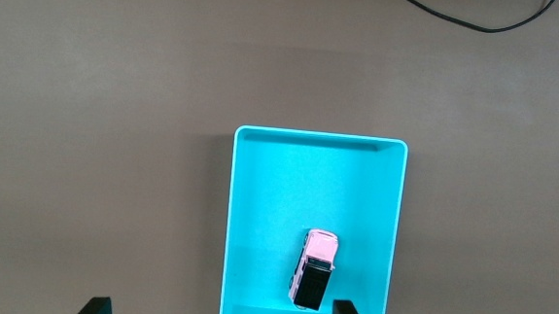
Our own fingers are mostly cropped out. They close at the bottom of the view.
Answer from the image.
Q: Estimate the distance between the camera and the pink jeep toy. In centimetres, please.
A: 58.9 centimetres
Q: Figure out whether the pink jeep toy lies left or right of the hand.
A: right
